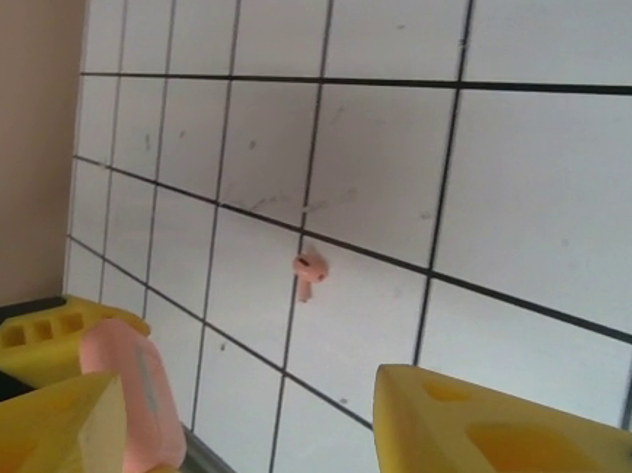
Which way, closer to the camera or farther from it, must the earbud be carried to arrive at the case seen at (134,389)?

closer

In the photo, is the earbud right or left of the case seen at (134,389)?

right

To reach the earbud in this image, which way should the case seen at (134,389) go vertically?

up

